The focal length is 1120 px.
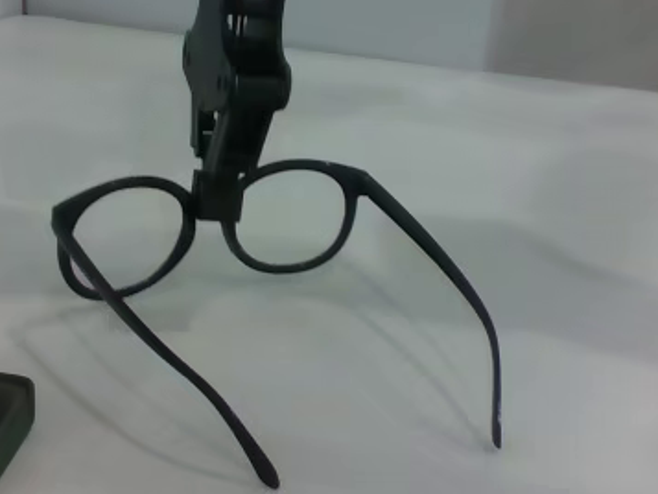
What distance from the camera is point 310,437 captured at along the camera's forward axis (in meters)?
0.402

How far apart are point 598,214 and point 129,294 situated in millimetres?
267

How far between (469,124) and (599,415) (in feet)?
1.138

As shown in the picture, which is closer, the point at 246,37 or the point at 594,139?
the point at 246,37

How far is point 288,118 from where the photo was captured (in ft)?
2.415

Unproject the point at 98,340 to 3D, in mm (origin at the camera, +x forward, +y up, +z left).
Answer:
(451, -38, 94)

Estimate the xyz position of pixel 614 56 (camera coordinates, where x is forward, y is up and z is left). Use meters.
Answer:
(1.858, 0.306, -0.454)

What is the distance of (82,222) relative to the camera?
55.6 centimetres

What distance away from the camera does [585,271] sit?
55.2 centimetres

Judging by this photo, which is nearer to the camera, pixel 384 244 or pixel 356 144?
pixel 384 244

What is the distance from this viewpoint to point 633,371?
0.467 m

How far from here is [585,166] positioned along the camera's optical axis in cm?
68.8

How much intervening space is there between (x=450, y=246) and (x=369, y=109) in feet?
0.723

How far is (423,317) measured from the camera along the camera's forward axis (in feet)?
1.621

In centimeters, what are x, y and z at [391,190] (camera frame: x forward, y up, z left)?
(62.9, 3.1, -3.5)

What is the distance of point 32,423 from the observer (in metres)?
0.389

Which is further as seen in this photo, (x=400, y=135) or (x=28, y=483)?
(x=400, y=135)

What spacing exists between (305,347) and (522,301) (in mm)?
112

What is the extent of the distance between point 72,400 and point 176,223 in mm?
170

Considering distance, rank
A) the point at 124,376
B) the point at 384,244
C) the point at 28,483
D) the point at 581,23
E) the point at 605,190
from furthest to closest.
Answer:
the point at 581,23, the point at 605,190, the point at 384,244, the point at 124,376, the point at 28,483

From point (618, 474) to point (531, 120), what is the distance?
0.402m

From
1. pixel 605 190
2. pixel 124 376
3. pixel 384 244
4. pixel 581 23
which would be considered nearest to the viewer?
pixel 124 376

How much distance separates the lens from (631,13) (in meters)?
1.830
